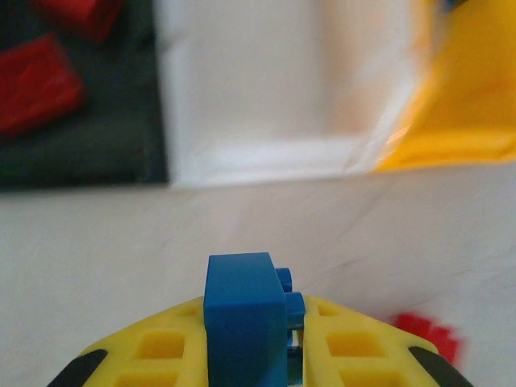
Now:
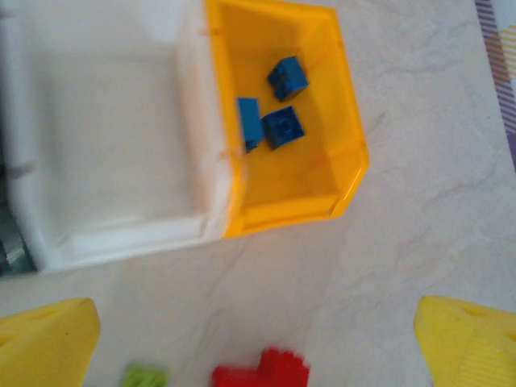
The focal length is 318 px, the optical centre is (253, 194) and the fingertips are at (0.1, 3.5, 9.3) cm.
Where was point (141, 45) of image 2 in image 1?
out of view
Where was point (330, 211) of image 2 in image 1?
[503, 152]
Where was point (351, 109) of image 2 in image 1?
out of view
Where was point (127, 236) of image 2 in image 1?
[272, 151]
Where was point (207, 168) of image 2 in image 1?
[377, 72]
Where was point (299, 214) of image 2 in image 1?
[468, 151]
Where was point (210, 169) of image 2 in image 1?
[383, 72]
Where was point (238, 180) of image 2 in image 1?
[427, 83]
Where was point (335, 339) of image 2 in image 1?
[482, 312]
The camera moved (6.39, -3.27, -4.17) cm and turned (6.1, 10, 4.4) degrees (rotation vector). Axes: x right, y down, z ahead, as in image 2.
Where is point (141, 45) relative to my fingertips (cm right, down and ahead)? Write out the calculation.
Same point in image 1: out of view, so can't triangulate
Depth by eye ~ 26.0 cm
Right of the camera ~ -9.3 cm
Down from the camera ~ -12.3 cm
From the fingertips = (right, down, depth) - fingertips = (-9.3, -12.3, 26.0) - (0.1, 3.5, 9.3) = (-9.4, -15.8, 16.7) cm
Between the fingers? no
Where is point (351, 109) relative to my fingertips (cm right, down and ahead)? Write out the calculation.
Same point in image 1: out of view, so can't triangulate
Depth by eye ~ 26.5 cm
Right of the camera ~ 8.3 cm
Down from the camera ~ -7.2 cm
From the fingertips = (right, down, depth) - fingertips = (8.3, -7.2, 26.5) - (0.1, 3.5, 9.3) = (8.2, -10.7, 17.2) cm
Between the fingers? no
